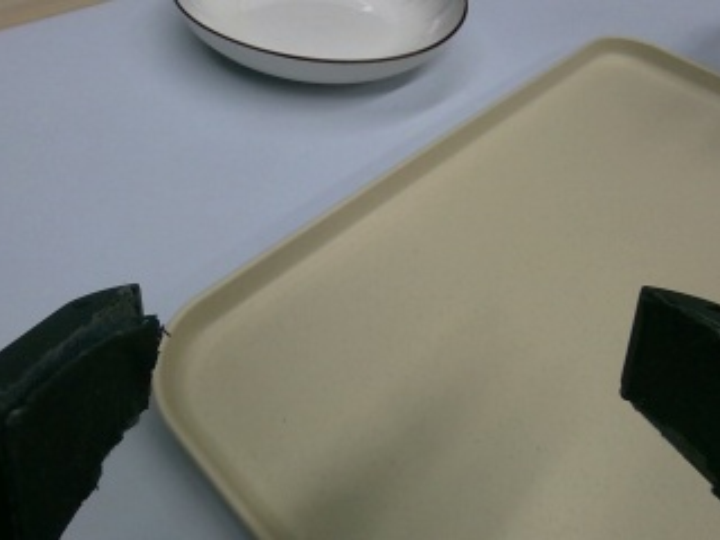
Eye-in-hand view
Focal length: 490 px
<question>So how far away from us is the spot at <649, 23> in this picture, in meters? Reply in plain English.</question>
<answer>The camera is 0.40 meters from the spot at <649, 23>.</answer>
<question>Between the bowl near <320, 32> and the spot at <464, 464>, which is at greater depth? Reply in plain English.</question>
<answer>Farther: the bowl near <320, 32></answer>
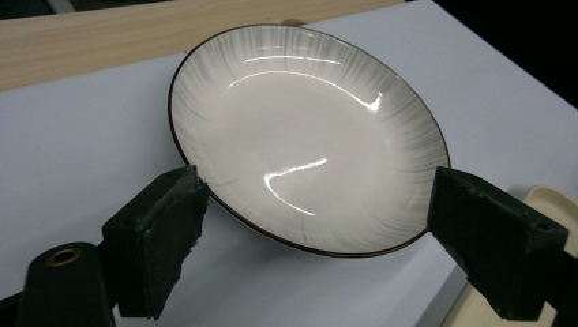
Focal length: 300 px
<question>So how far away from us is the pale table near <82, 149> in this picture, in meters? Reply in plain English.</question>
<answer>The camera is 0.17 meters from the pale table near <82, 149>.</answer>
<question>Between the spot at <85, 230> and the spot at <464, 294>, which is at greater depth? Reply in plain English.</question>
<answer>Farther: the spot at <464, 294></answer>
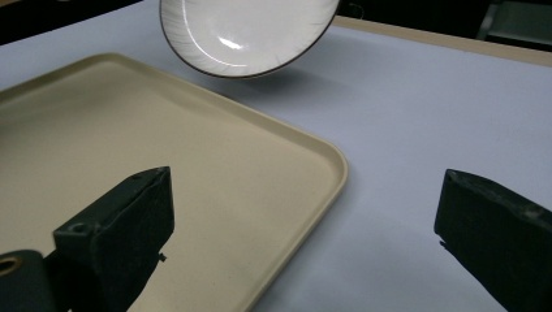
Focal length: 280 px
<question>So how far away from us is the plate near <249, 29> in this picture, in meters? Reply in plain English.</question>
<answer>The camera is 0.30 meters from the plate near <249, 29>.</answer>
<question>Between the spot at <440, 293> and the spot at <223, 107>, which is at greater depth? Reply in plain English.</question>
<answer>Farther: the spot at <223, 107></answer>
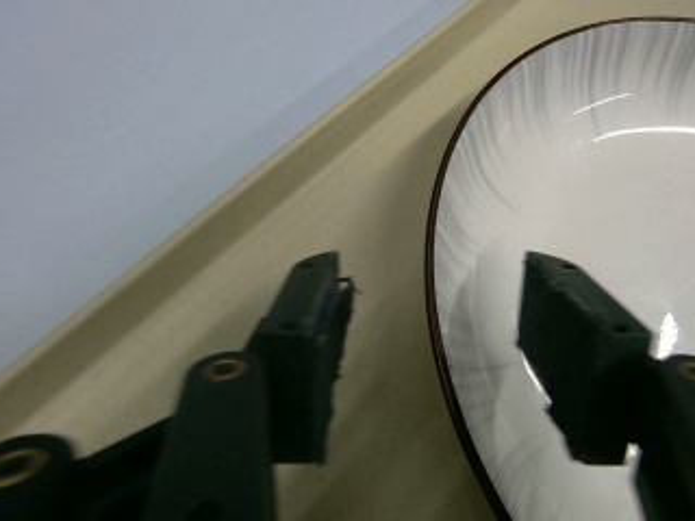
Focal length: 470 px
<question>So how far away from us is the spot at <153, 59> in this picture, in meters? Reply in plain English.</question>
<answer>The camera is 0.17 meters from the spot at <153, 59>.</answer>
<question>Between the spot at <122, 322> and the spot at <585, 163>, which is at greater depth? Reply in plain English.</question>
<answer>Farther: the spot at <585, 163></answer>
